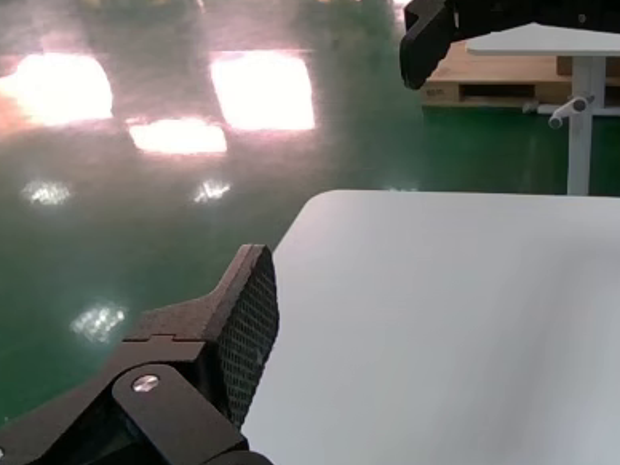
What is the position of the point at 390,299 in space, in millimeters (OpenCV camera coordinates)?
(87, 71, 734)

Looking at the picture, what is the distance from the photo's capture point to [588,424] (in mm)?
575

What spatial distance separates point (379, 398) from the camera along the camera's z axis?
2.052 ft

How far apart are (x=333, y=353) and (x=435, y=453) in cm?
14.9

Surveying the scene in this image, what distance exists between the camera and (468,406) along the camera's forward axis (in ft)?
1.993

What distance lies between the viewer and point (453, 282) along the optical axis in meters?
0.748

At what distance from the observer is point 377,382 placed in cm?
64.2

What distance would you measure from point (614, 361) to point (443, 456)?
19.8 cm

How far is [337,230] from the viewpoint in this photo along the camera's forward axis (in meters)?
0.843

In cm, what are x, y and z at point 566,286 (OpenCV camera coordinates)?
(27.9, 5.9, 72.3)

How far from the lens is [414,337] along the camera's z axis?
2.243 ft

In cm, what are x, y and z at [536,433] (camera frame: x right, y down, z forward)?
(19.4, 17.4, 57.5)

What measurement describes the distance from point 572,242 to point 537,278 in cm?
9.1

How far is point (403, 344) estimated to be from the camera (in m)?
0.680

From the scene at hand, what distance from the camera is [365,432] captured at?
59.9 centimetres
